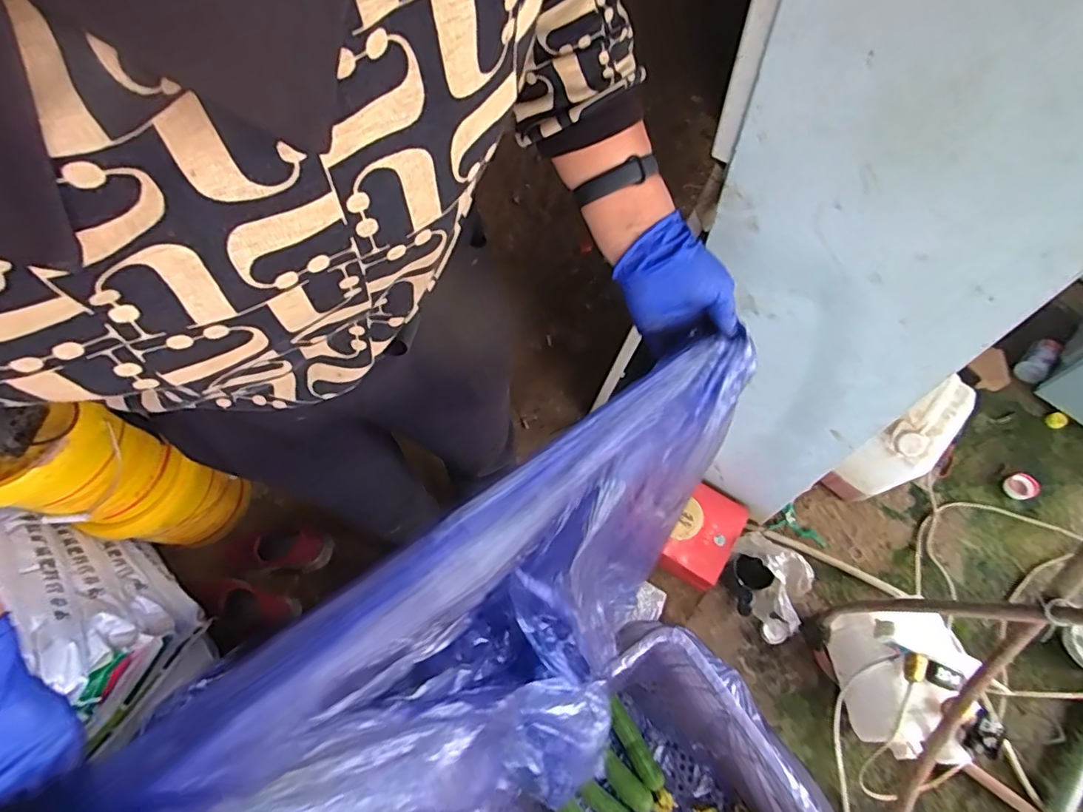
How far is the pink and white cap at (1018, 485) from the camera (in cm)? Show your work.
Opposite edges: (1000, 486), (1040, 486)
Physical span ≈ 9.4 cm
Span in pixels = 1040 − 1000 = 40 px
Focal length ≈ 530 px
Depth = focal length × physical span ÷ span in pixels = 530 × 9.4 ÷ 40 = 124.5 cm
